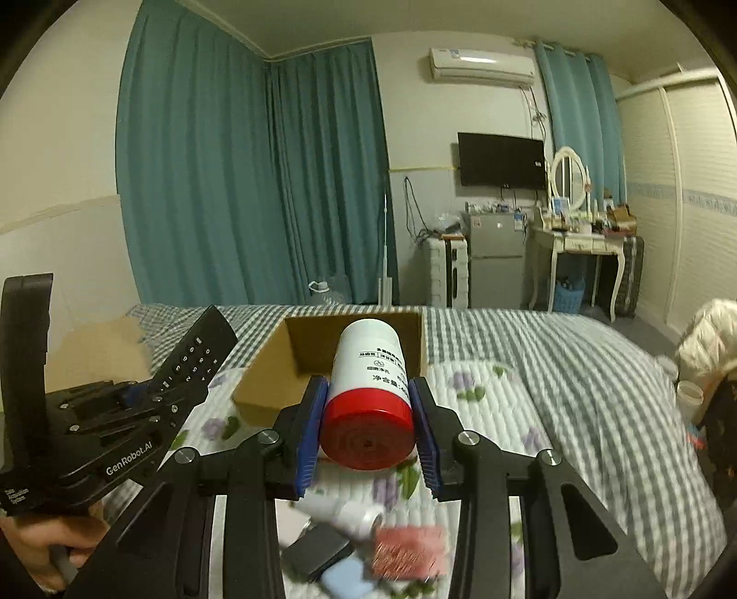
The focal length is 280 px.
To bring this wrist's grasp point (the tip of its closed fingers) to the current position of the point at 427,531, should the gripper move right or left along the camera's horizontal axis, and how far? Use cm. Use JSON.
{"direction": "right", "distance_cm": 5.9}

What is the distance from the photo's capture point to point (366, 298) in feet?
8.172

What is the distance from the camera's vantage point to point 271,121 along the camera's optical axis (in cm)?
193.5

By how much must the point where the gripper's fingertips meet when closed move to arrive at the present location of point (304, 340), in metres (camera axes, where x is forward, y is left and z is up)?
(0.331, 0.106, -0.014)

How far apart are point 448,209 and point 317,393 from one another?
223.4 centimetres

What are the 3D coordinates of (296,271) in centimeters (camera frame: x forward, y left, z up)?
(244.3, 63.1, 33.7)

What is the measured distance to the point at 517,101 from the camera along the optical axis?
5.345ft

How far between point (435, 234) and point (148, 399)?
1.998 metres

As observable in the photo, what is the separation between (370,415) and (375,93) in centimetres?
250.4

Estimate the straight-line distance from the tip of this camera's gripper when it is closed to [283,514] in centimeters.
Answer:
24.8

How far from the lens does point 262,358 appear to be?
0.376 meters

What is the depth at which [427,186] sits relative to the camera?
204.7 cm

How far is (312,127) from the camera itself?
6.626 feet

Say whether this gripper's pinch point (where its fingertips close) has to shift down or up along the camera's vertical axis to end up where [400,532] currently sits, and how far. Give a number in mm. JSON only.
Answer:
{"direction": "down", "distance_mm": 186}

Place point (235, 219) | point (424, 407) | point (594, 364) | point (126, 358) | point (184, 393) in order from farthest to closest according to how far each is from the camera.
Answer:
point (235, 219)
point (594, 364)
point (126, 358)
point (184, 393)
point (424, 407)

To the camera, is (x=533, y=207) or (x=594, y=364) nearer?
(x=594, y=364)

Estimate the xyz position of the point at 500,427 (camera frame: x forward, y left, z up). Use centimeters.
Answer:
(32.2, -17.4, -15.4)

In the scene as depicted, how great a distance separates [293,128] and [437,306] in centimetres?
189.3

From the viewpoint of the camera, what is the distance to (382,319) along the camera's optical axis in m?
0.420

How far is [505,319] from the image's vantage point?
1.852ft

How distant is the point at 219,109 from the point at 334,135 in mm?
1016

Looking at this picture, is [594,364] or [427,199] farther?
[427,199]

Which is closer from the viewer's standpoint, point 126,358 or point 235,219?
point 126,358

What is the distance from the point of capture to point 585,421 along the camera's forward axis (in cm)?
26.4

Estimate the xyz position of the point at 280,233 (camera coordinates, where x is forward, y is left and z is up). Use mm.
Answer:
(2263, 739, 640)

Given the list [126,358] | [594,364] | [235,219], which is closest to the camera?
[126,358]

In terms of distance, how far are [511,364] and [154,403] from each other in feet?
1.576
